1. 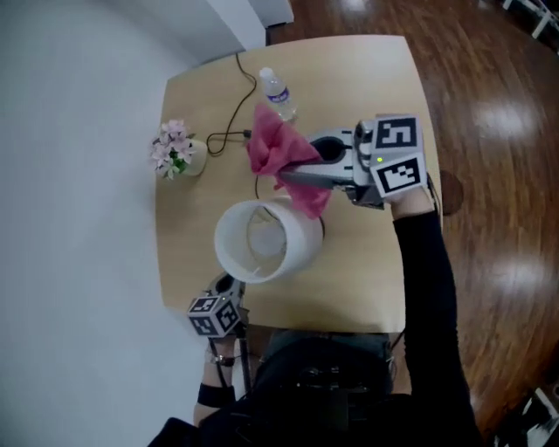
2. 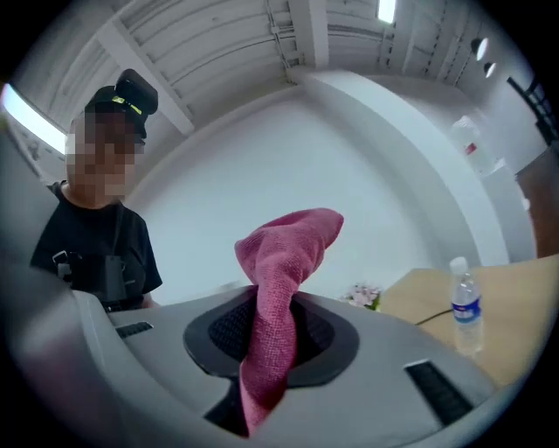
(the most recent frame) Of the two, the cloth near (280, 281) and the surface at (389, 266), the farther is the surface at (389, 266).
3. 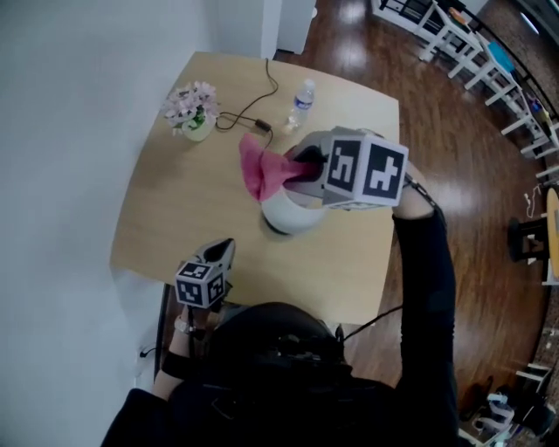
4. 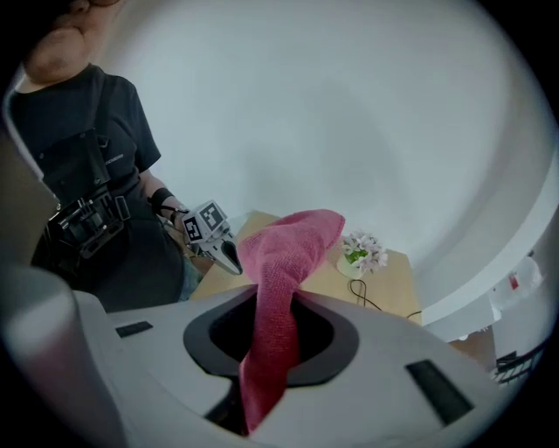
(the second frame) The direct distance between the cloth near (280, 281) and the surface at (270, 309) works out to 0.02 metres.
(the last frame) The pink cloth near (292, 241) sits 0.10 metres from the camera.
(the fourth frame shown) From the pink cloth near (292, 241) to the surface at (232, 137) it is 0.68 metres.
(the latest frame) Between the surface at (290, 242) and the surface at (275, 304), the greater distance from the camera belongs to the surface at (290, 242).
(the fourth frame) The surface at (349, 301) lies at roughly 0.44 metres from the camera.
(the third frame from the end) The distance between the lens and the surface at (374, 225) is 0.67 metres.
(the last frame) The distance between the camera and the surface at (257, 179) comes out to 0.68 metres.
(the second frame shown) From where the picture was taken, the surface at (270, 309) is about 0.08 metres away.
